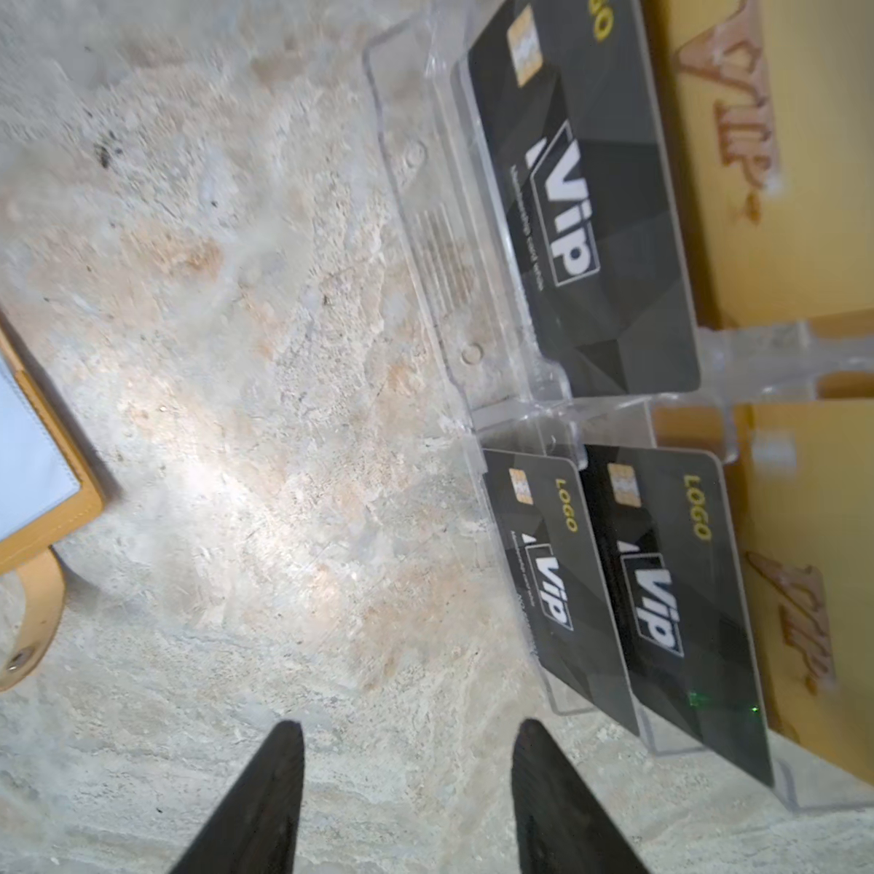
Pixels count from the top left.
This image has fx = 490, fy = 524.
**how far left-right is the black Vip credit card at x=556, y=62 relative to the hand
Report lengths in cm. Use a full sentence.**
To be in line with the black Vip credit card at x=556, y=62, the fingertips should slide 3.3 centimeters to the right.

**How far is the black Vip credit card at x=556, y=62 in front of your fingers, counting only the gripper's forward direction (cm)? Use a full sentence.**
The forward offset of the black Vip credit card at x=556, y=62 from the gripper's fingertips along the tool axis is 7.1 centimeters.

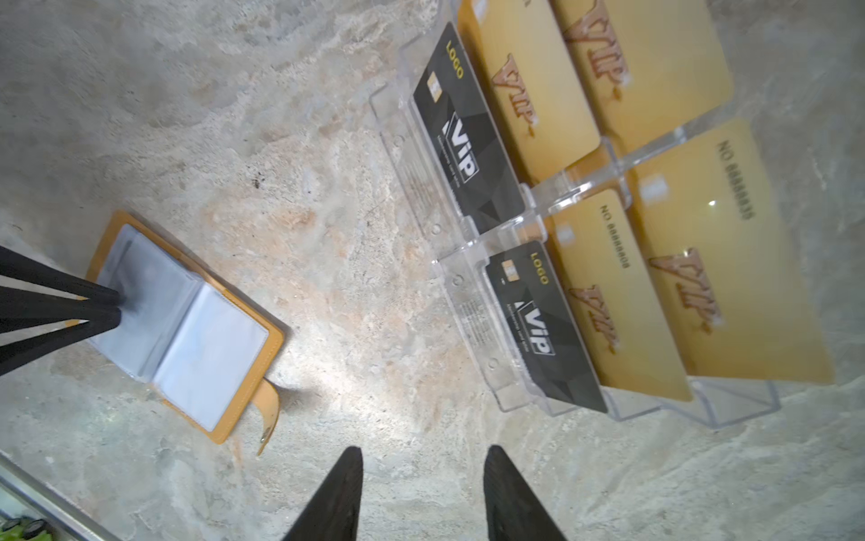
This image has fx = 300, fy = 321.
**how far left-right is the black Vip credit card at x=448, y=98 relative to the hand
Report lengths in cm. Use a full sentence.**
To be in line with the black Vip credit card at x=448, y=98, the fingertips should slide 1.4 centimeters to the right.

**How far is the black Vip credit card at x=448, y=98 in front of your fingers, counting only the gripper's forward direction (cm)? Use a full sentence.**
The forward offset of the black Vip credit card at x=448, y=98 from the gripper's fingertips along the tool axis is 12.5 centimeters.

